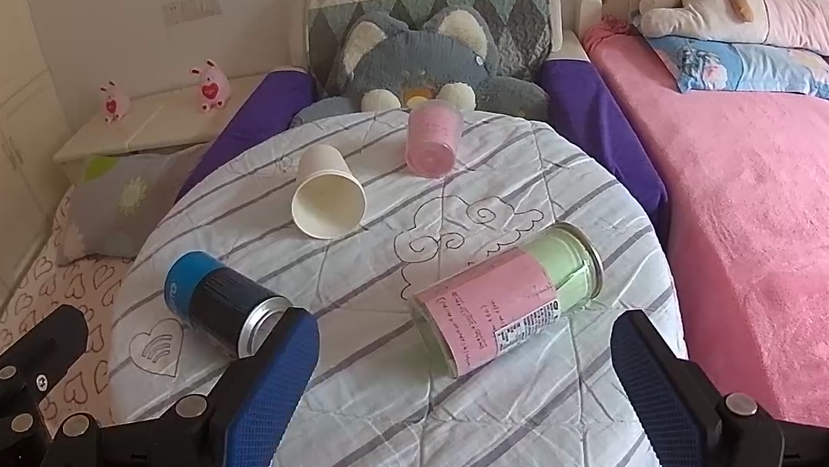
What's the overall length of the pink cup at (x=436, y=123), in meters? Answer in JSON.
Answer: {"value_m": 0.092}
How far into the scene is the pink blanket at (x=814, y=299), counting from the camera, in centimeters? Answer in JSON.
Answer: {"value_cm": 49.2}
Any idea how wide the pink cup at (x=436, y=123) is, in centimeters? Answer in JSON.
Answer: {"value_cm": 5.8}
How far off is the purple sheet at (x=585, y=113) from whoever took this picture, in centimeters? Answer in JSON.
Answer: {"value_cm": 89.2}
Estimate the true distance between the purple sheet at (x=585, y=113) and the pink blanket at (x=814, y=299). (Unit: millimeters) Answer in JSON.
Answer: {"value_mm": 579}
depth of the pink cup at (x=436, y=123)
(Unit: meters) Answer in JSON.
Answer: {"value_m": 0.492}
